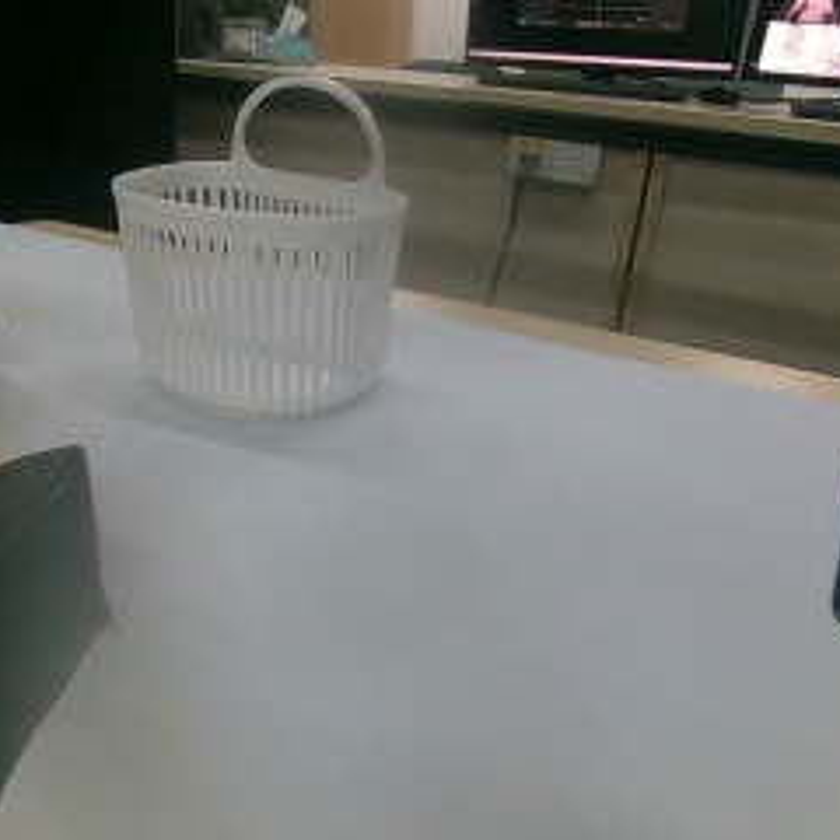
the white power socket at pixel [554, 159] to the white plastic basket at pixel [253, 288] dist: 124.1 centimetres
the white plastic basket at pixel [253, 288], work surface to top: 9.3 centimetres
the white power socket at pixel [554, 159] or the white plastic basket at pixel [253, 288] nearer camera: the white plastic basket
